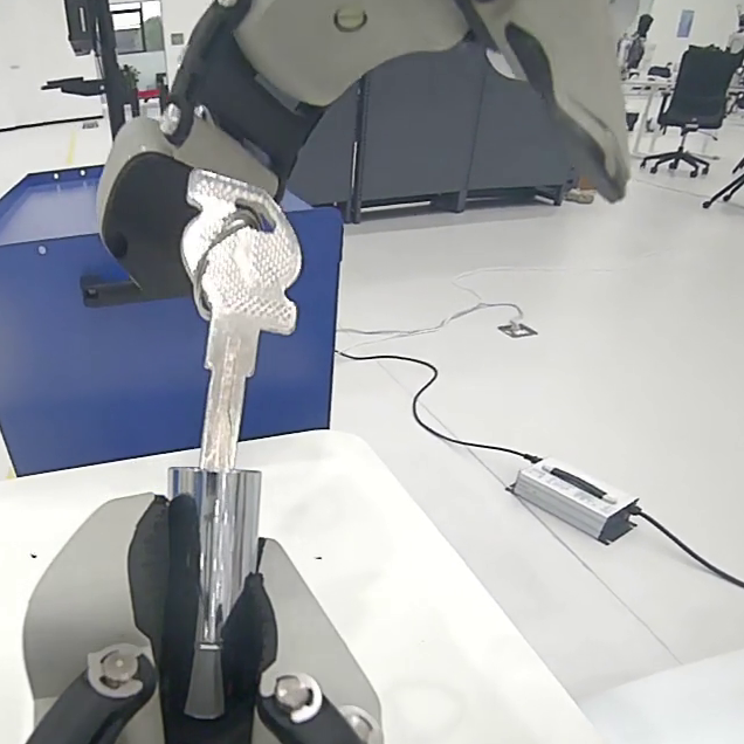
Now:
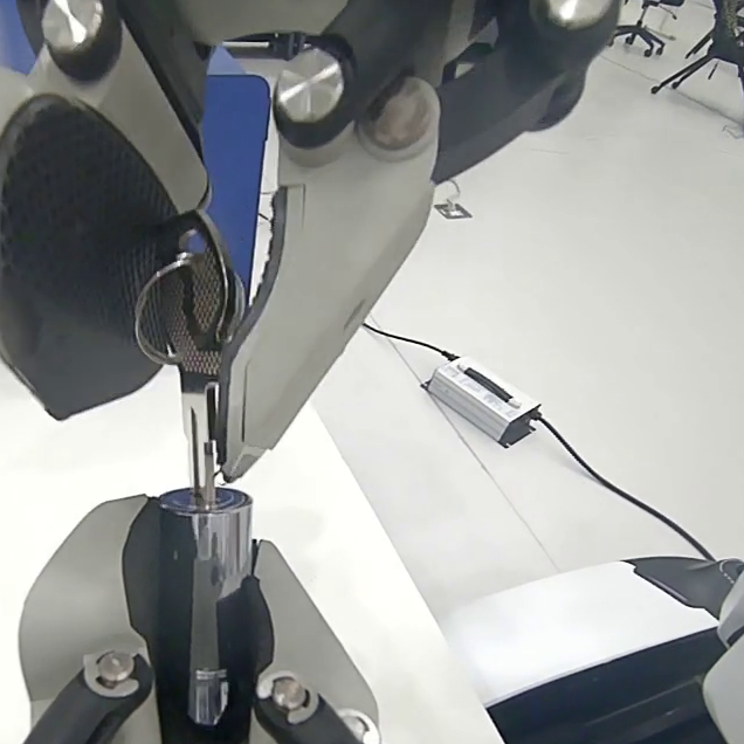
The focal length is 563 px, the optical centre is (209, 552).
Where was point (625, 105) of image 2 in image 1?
[678, 222]
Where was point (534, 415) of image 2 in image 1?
[632, 510]
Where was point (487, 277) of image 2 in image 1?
[561, 386]
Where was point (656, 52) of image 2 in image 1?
[702, 171]
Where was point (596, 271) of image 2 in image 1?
[674, 371]
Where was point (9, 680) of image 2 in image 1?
hidden
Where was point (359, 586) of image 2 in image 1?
[470, 650]
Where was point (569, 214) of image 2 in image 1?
[637, 322]
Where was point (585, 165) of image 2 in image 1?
[646, 278]
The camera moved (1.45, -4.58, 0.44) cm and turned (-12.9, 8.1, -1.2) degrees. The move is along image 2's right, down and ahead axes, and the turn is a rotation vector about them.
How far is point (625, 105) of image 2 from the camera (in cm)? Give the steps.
In image 1: (678, 222)
Lens distortion: too large to triangulate
Depth ≈ 335.8 cm
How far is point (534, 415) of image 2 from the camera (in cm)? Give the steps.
In image 1: (632, 510)
Lens distortion: too large to triangulate
Depth ≈ 142.4 cm
